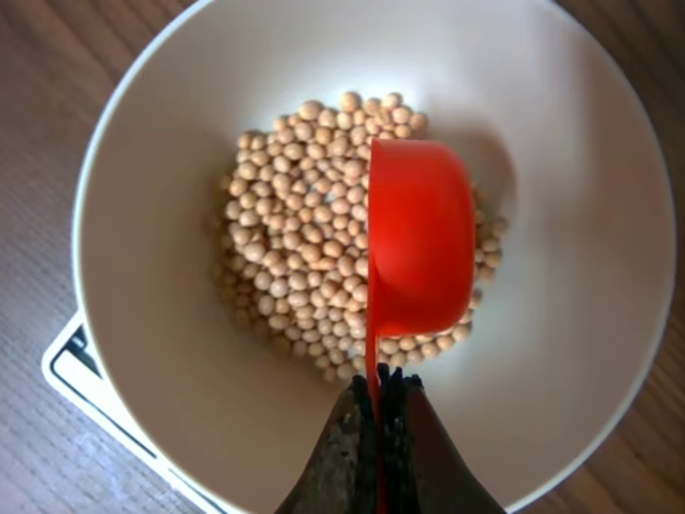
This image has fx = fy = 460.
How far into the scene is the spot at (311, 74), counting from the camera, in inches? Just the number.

6.6

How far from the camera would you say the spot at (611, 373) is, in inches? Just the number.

5.3

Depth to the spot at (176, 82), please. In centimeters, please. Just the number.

13.5

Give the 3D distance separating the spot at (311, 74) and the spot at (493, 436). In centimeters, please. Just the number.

14.2

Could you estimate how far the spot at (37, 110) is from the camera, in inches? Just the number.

8.9

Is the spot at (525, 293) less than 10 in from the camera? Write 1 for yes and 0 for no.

1

